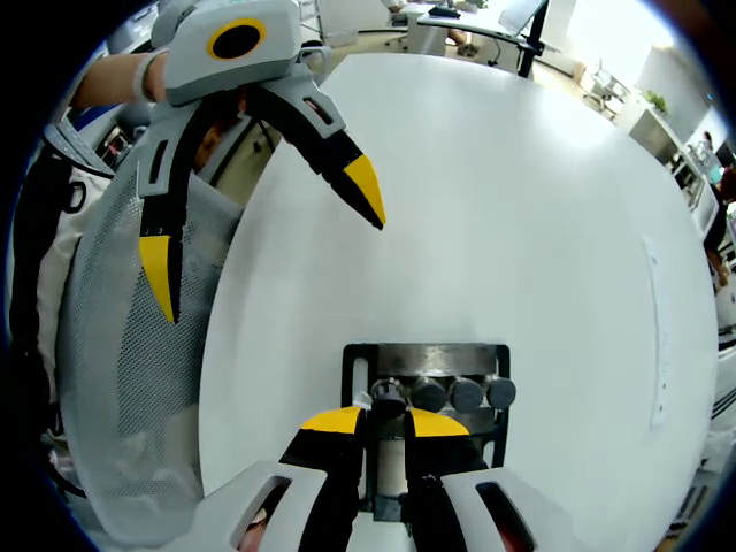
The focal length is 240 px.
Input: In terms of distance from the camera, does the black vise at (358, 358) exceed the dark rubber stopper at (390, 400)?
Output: Yes
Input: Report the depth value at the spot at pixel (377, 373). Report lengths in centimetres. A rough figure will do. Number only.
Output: 15
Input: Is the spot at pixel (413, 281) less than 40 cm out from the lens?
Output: Yes
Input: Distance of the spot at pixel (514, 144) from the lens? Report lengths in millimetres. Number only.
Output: 254
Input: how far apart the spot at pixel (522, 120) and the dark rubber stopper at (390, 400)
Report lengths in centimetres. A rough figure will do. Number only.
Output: 44
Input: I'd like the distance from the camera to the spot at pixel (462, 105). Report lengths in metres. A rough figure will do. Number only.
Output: 0.28
